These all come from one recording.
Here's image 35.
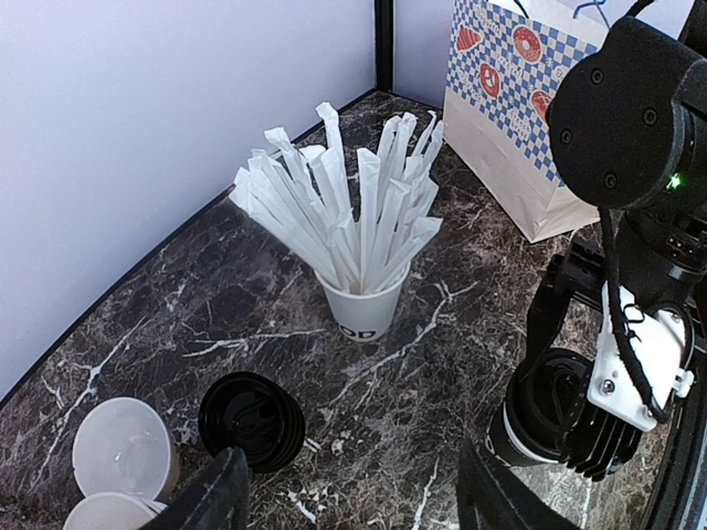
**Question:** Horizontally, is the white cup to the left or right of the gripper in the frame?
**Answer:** Left.

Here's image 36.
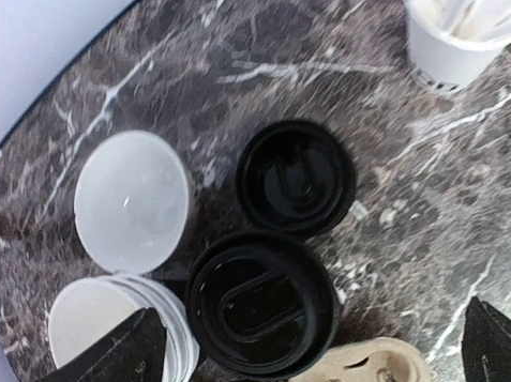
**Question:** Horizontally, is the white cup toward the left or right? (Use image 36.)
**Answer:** Left.

